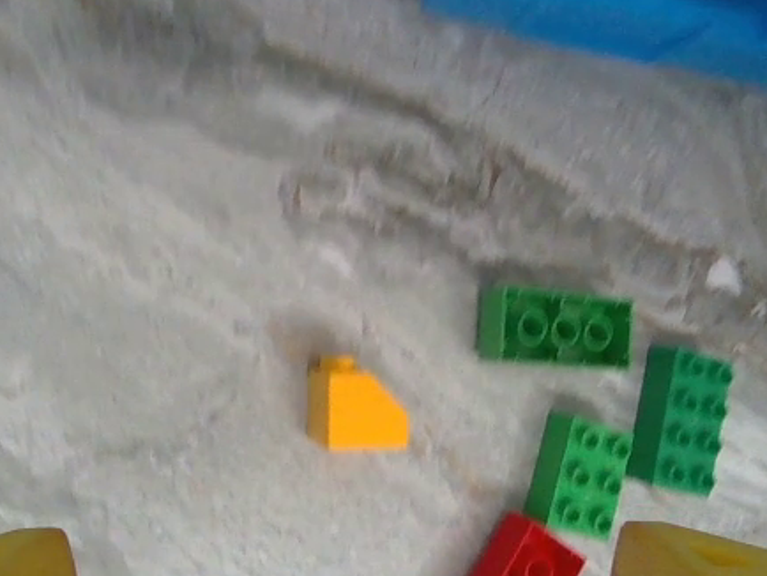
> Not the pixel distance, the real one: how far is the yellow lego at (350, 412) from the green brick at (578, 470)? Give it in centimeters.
10.8
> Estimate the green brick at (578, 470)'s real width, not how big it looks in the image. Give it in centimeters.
3.6
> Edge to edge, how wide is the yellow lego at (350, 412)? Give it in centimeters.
3.7
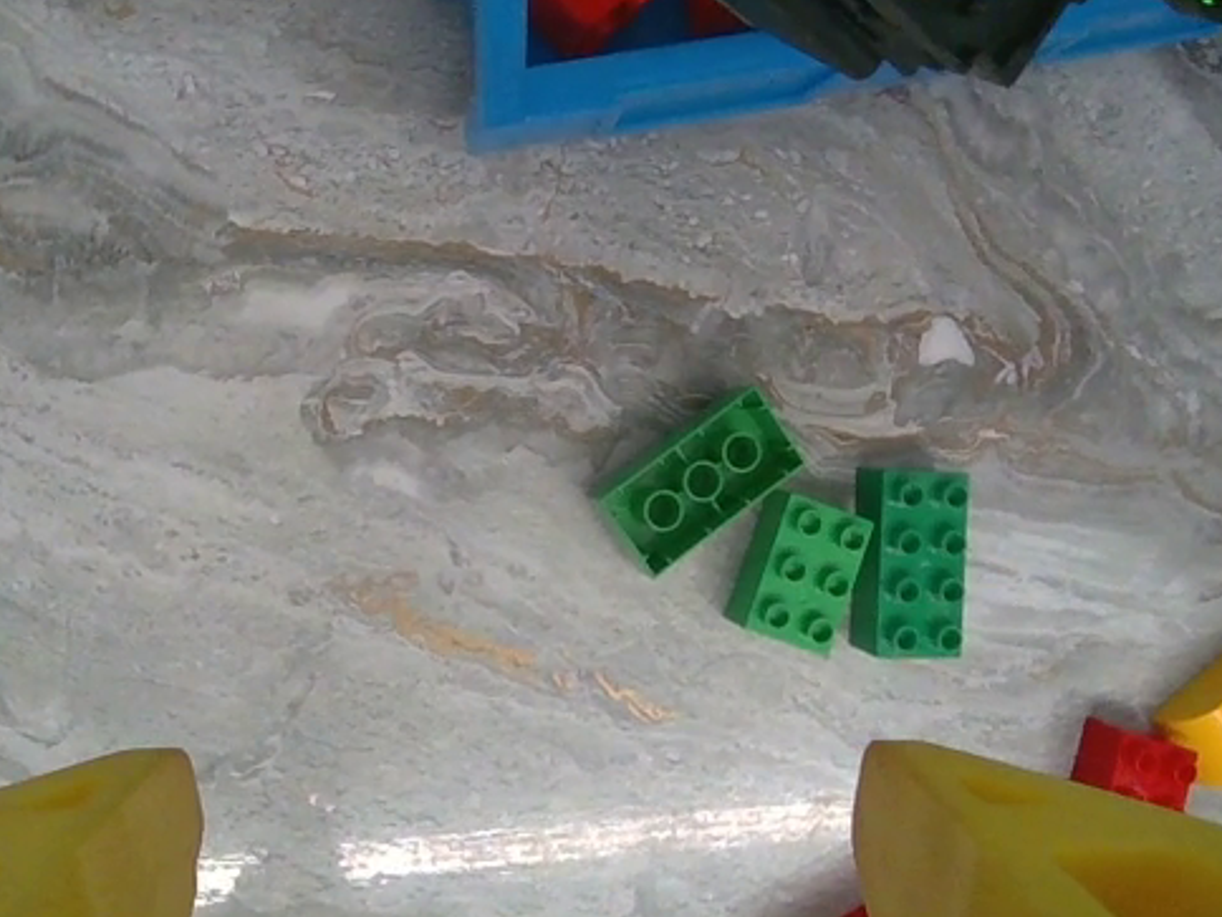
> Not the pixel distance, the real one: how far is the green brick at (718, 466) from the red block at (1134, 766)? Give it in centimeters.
19.1
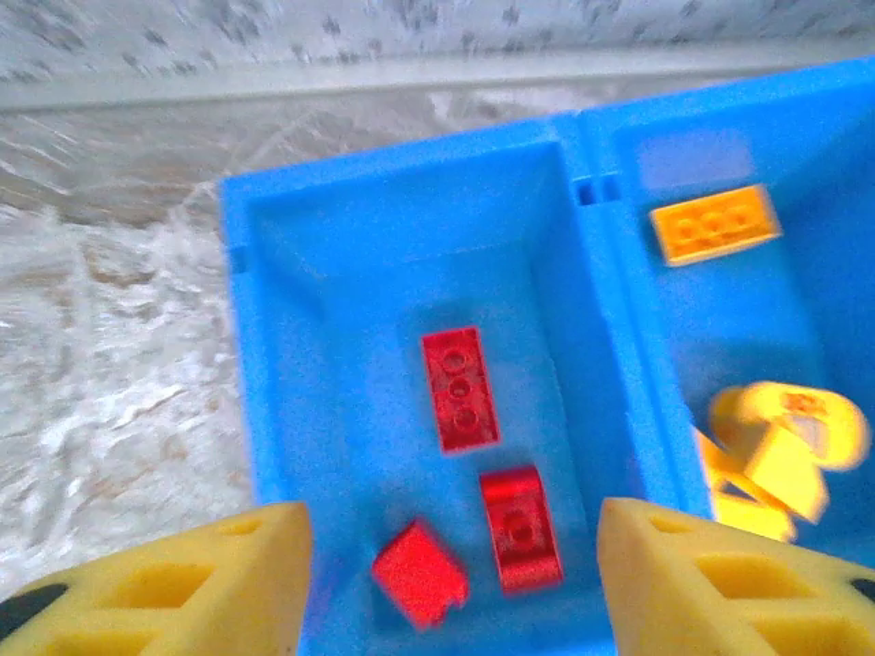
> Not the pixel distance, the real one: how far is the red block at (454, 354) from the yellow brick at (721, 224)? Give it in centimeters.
16.7
